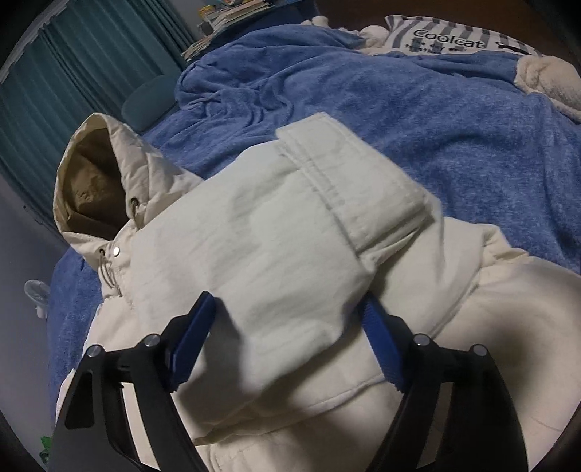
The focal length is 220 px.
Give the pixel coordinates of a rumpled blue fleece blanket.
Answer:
(417, 120)

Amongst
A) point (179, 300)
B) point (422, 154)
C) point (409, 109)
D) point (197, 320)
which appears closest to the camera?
point (197, 320)

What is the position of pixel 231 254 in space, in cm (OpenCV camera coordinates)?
(-3.1, 1.0, 11.5)

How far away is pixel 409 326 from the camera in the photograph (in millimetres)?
94

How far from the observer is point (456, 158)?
0.15 m

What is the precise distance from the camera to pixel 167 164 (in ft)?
0.87

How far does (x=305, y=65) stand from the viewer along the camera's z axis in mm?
381

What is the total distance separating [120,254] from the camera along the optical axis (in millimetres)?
243

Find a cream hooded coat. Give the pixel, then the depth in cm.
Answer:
(275, 232), 11.1 cm

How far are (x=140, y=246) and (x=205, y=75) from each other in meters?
0.64

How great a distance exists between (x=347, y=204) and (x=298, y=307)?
53 millimetres

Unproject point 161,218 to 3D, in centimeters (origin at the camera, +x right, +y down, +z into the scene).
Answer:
(-9.6, -1.3, 14.8)

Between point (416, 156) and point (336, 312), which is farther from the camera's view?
point (416, 156)

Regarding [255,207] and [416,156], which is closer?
[255,207]

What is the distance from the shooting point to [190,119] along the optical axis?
1.829 ft

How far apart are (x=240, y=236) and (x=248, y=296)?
0.03 metres

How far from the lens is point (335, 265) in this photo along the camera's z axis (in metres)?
0.10

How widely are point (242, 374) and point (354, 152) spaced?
0.13 meters

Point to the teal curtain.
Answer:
(60, 90)

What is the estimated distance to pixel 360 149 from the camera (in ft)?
0.40
